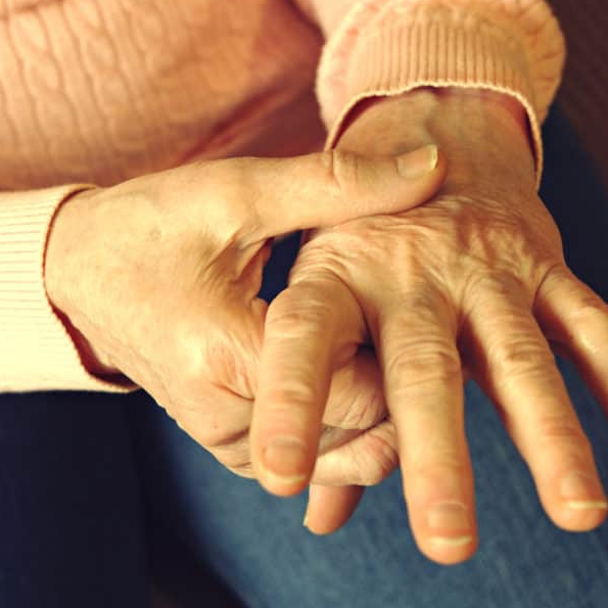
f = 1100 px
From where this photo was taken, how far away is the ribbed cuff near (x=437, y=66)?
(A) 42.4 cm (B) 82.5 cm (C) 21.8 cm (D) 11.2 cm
A
